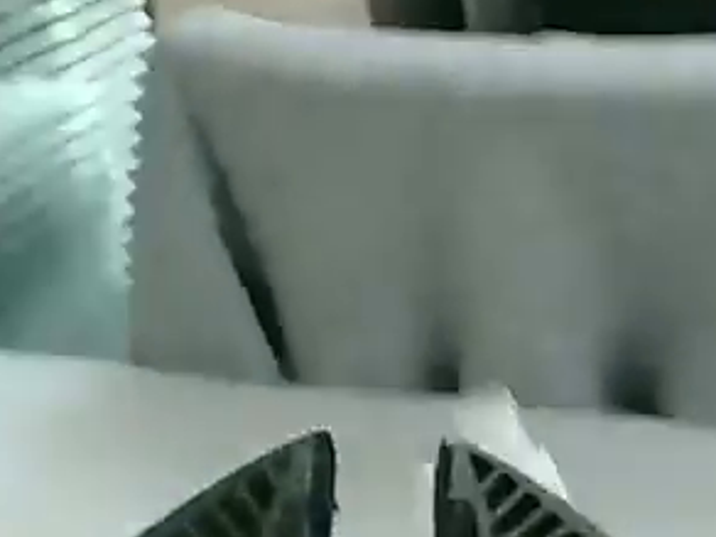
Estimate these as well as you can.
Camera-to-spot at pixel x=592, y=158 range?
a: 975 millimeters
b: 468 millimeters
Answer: b
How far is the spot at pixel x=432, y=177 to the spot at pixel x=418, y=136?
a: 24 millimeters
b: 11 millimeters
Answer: a
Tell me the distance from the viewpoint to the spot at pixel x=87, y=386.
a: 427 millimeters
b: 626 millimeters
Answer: b
